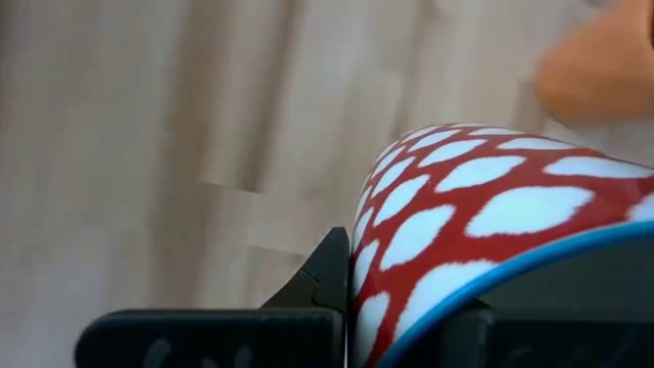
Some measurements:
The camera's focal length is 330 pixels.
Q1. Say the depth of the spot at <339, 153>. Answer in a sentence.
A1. The estimated depth of the spot at <339, 153> from the camera is 10.0 inches.

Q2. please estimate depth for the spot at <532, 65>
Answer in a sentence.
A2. In this image, the depth of the spot at <532, 65> is roughly 10.3 inches.

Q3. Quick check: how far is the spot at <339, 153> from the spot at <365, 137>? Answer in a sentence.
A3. A straight line from the spot at <339, 153> to the spot at <365, 137> would be 0.9 inches long.

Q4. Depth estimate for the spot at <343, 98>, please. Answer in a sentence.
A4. The estimated depth of the spot at <343, 98> from the camera is 10.0 inches.

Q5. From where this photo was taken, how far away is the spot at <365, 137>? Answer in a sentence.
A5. The spot at <365, 137> appears at a camera distance of 10.0 inches.

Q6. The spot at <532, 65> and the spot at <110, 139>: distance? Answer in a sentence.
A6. The segment joining the spot at <532, 65> and the spot at <110, 139> has a length of 13.0 inches.

